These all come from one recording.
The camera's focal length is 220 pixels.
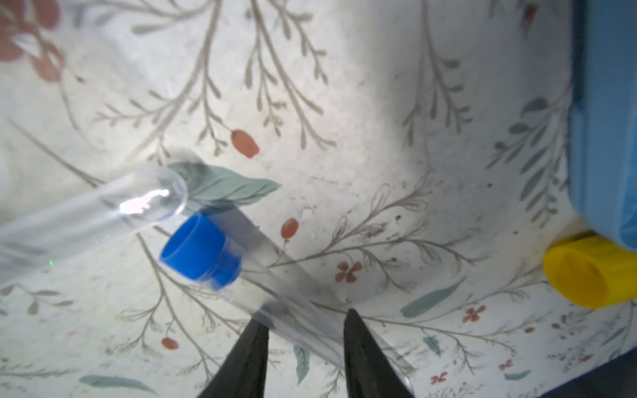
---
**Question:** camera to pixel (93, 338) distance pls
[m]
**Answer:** 0.085 meters

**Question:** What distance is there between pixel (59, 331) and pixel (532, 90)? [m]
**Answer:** 0.180 meters

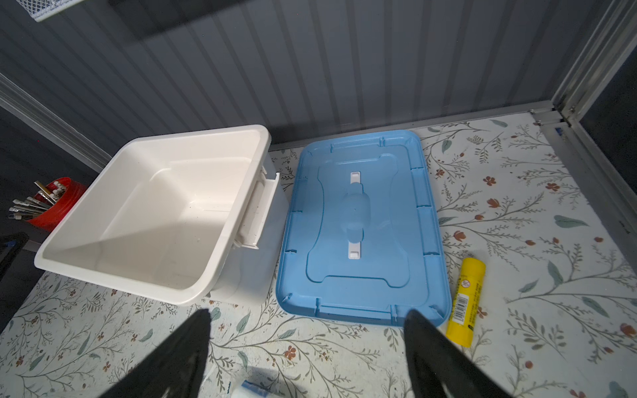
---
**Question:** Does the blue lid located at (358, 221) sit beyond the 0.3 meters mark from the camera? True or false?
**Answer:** true

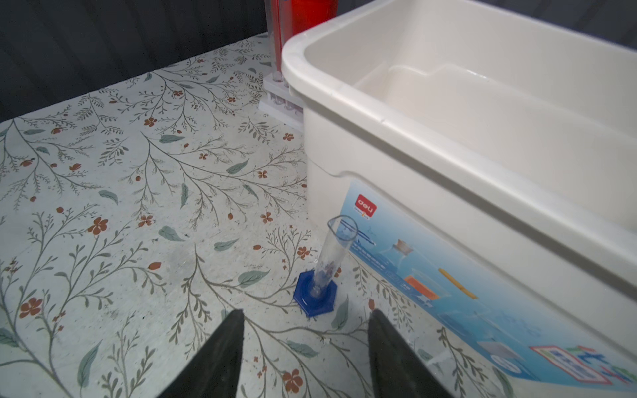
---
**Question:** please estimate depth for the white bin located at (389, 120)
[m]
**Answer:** 0.101 meters

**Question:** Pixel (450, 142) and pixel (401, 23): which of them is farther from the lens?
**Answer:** pixel (401, 23)

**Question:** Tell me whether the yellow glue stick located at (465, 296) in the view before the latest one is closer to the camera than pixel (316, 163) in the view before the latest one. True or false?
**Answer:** true

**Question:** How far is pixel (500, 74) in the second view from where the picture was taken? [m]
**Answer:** 0.404 meters

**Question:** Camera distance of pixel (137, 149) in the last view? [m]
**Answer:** 0.305 meters

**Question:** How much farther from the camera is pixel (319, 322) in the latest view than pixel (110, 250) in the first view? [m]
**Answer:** 0.138 meters

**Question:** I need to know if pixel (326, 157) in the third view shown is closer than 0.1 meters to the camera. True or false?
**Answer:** false

